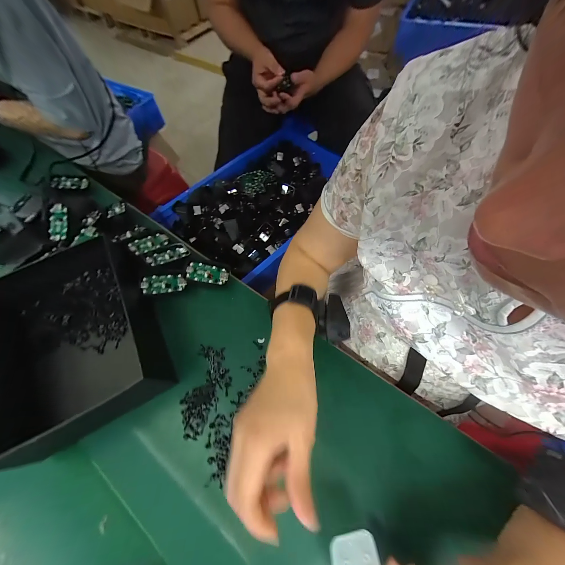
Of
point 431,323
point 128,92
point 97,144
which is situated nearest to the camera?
point 431,323

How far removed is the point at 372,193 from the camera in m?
0.202

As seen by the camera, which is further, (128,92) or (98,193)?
(128,92)

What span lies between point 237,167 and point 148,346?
0.657m

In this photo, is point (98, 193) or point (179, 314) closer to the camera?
point (179, 314)

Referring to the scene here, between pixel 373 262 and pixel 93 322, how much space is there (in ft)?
1.343

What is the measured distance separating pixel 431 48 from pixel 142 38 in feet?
6.192

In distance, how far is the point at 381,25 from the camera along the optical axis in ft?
3.312

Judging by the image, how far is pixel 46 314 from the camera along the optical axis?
1.198 ft

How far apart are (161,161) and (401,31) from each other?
1.047 m

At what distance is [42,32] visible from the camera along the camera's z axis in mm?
465

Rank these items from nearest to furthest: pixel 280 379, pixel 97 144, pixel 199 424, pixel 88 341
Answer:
pixel 280 379, pixel 199 424, pixel 88 341, pixel 97 144

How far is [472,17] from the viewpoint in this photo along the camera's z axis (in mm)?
889

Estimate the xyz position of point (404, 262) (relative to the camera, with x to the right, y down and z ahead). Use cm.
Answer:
(12.3, -2.0, 23.9)

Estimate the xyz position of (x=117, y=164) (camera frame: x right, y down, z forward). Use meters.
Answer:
(-0.481, -0.346, 0.697)

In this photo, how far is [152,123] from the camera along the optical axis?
3.642 ft

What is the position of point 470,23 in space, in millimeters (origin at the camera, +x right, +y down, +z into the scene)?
(688, -945, 872)

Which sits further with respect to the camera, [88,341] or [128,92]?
[128,92]

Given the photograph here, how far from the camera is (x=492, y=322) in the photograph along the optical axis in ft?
0.608

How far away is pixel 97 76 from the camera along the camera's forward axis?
58.9 centimetres

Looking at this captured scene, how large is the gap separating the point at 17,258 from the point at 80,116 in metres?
0.369

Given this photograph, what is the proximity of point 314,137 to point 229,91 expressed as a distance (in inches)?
13.81

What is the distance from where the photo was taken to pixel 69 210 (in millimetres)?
435
